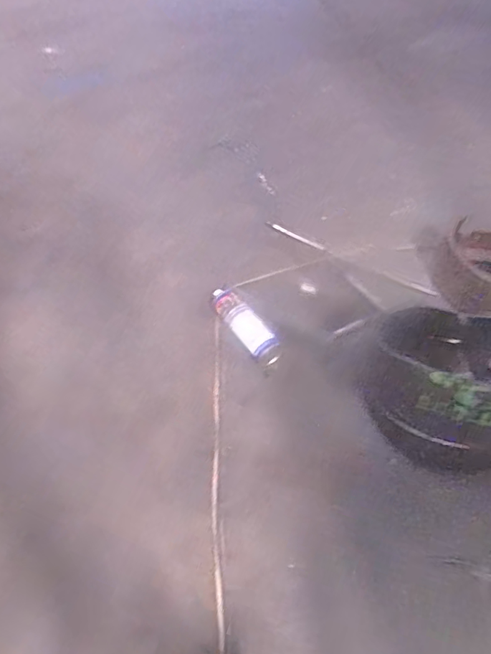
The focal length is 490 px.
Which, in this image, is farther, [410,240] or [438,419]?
[410,240]

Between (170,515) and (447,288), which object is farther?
(447,288)

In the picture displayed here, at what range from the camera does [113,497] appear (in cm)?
84.4

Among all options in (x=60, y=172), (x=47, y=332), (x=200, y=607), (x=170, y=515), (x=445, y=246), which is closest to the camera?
(x=200, y=607)

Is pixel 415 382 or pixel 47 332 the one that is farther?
pixel 47 332

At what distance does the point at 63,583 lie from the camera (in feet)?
2.427

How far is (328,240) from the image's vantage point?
1410mm

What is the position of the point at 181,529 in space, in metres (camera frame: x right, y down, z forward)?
(-0.106, 0.334, 0.808)

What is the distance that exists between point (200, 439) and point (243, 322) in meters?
0.270

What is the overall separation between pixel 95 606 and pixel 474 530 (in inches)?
24.95

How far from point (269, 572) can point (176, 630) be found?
16.0 cm

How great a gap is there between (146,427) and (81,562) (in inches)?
10.75

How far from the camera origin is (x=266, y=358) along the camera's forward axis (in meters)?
1.029

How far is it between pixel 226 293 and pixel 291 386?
25.5 centimetres

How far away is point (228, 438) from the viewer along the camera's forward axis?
3.054 feet

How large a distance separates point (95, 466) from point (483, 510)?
69.9cm

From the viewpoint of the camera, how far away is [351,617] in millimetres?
743

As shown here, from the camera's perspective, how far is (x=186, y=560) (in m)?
0.773

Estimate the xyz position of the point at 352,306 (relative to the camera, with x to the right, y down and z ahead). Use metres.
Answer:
(0.325, -0.063, 1.485)

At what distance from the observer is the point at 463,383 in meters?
0.829

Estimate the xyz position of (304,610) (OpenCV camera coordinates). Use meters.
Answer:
(0.090, 0.432, 0.745)

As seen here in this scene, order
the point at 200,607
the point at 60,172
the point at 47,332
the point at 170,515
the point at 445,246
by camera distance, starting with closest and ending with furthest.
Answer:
1. the point at 200,607
2. the point at 170,515
3. the point at 445,246
4. the point at 47,332
5. the point at 60,172

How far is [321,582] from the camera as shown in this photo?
76.2 cm
